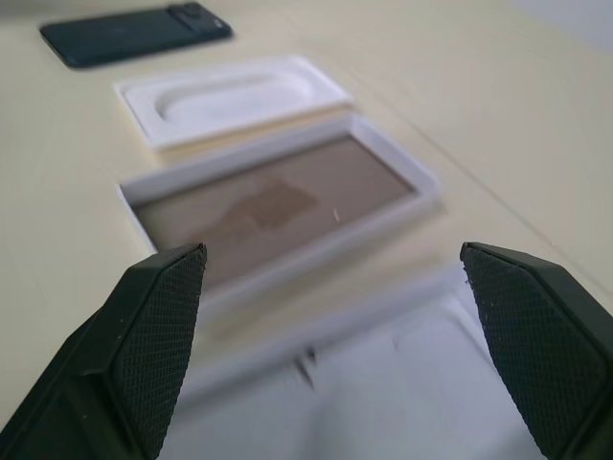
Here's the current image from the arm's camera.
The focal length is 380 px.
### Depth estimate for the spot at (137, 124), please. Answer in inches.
Its depth is about 11.0 in.

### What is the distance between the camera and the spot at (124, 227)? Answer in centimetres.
The camera is 21.4 cm from the spot at (124, 227).

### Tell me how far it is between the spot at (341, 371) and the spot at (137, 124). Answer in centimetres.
22.7 cm

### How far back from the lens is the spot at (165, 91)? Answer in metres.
Roughly 0.316 m from the viewpoint.

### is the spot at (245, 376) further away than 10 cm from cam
Yes.

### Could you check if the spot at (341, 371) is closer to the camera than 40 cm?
Yes.

